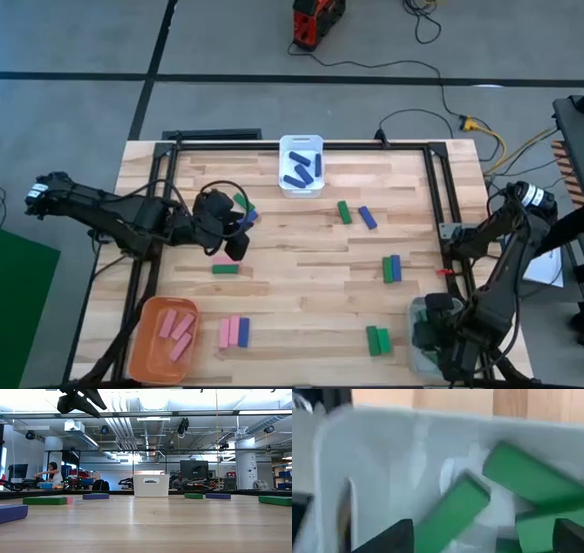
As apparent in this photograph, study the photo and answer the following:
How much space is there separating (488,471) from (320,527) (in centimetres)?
10.1

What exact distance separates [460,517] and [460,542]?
0.086 ft

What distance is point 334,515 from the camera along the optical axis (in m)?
0.16

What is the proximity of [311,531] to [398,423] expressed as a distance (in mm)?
88

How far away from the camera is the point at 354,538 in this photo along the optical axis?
18.3cm

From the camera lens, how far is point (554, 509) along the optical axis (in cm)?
18.1

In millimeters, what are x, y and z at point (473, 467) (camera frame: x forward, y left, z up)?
(206, -24, 2)

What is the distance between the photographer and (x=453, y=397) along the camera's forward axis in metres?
0.20

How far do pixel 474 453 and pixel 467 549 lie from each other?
0.07 m

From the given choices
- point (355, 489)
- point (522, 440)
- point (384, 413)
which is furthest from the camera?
point (522, 440)

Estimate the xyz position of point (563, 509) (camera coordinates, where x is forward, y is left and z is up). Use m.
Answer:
(0.177, -0.075, -0.023)

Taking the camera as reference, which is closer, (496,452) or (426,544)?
(496,452)

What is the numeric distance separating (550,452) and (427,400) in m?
0.09

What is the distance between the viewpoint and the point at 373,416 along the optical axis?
0.497 feet

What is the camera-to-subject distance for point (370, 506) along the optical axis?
0.635ft

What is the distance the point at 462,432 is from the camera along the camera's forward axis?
202 millimetres

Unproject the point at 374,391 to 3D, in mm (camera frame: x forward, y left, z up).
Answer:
(212, 42, 54)

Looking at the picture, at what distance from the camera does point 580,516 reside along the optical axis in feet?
0.56

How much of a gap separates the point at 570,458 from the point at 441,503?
0.294 ft

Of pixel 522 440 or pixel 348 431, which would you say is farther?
pixel 522 440

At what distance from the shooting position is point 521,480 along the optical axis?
0.19m

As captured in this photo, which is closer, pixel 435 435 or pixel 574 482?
pixel 574 482

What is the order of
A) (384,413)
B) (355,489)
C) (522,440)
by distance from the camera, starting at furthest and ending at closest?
(522,440), (355,489), (384,413)
